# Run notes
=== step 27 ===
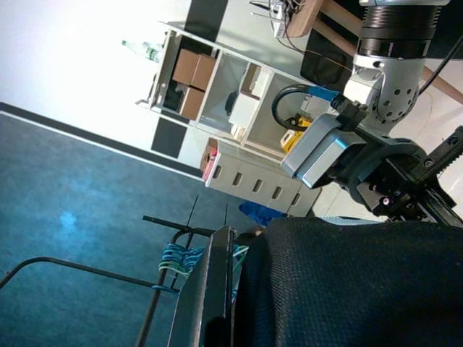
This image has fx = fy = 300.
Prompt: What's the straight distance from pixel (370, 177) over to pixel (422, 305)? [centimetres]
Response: approx. 15.6 cm

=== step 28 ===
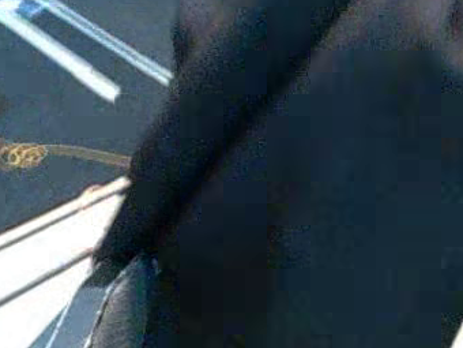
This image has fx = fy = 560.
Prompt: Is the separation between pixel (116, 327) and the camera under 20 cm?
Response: yes

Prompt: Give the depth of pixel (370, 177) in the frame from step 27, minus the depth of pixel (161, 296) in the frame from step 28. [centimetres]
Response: 11.3 cm

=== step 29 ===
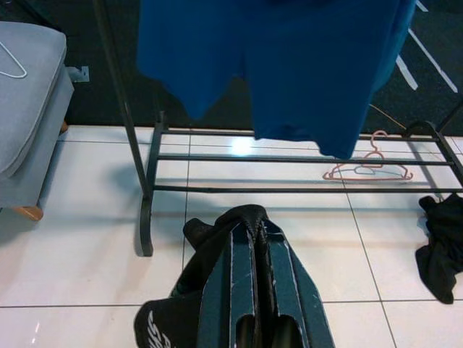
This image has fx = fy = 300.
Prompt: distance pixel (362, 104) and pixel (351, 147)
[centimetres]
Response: approx. 7.9 cm

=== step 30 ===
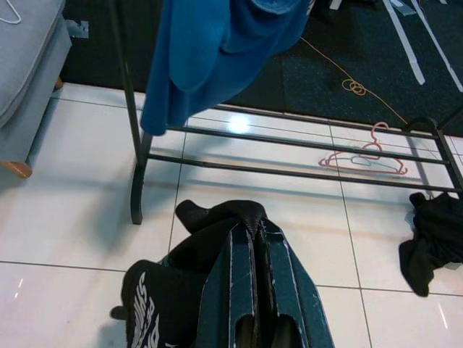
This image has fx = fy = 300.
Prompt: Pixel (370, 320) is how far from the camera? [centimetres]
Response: approx. 84.0 cm

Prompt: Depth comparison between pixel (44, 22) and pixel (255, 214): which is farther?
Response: pixel (44, 22)

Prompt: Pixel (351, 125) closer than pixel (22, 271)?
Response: no

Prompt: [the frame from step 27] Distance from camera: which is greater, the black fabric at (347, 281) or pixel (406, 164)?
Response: pixel (406, 164)

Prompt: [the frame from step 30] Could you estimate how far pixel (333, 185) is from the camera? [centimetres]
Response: approx. 103.0 cm

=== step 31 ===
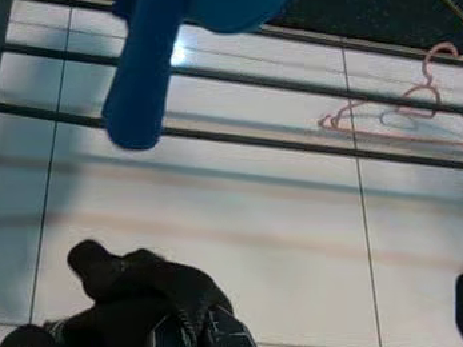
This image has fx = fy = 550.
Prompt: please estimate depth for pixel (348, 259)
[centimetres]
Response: approx. 96.7 cm

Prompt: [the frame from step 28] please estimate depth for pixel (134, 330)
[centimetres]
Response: approx. 9.2 cm

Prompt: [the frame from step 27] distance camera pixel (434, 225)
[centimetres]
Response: approx. 10.3 cm

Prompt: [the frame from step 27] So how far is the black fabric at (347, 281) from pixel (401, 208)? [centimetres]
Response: approx. 14.7 cm

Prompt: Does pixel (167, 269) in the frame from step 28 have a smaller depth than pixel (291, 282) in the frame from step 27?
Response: no

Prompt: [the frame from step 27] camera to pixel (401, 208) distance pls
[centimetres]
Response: approx. 19.1 cm

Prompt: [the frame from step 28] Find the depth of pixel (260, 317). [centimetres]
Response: approx. 10.0 cm

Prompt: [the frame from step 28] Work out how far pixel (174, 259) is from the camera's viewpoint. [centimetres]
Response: approx. 10.0 cm

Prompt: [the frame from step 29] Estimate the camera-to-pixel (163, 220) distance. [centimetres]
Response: approx. 90.0 cm

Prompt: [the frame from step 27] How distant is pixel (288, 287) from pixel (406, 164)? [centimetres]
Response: approx. 16.7 cm

